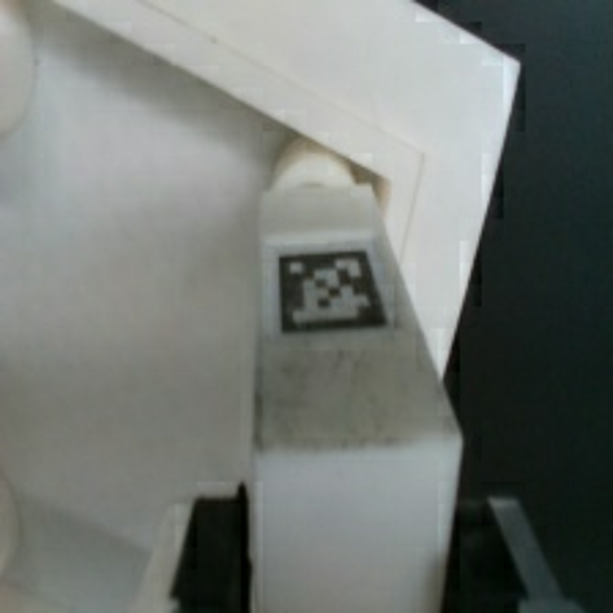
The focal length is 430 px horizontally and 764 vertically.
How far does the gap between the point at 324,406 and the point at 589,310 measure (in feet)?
0.47

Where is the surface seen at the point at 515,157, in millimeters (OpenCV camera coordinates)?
(72, -28, 152)

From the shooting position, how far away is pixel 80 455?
0.584ft

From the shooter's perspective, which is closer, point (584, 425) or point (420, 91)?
point (420, 91)

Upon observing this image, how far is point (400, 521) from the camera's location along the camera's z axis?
64 millimetres

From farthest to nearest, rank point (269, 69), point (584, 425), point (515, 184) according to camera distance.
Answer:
point (584, 425) → point (515, 184) → point (269, 69)

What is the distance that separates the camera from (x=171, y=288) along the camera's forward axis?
162 mm

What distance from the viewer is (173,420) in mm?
174

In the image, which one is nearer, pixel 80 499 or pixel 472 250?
pixel 472 250

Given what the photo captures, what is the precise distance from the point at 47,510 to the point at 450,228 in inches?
6.86

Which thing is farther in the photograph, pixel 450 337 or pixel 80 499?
pixel 80 499

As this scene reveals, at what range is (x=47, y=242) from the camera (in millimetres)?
159

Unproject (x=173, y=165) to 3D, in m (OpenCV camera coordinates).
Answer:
(-0.048, -0.027, 0.152)

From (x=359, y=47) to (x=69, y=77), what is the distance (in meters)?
0.10

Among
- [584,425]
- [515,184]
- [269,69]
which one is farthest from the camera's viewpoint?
[584,425]

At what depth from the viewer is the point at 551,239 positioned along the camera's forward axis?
0.16 m

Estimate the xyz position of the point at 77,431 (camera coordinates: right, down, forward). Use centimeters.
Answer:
(-9.4, 2.9, 17.5)

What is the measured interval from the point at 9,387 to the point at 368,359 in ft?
0.54

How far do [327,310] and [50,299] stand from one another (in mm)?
133

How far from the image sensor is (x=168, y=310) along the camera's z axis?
0.16m

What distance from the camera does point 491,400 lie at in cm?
17.2

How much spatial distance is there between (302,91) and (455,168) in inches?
1.79

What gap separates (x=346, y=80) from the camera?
0.12m
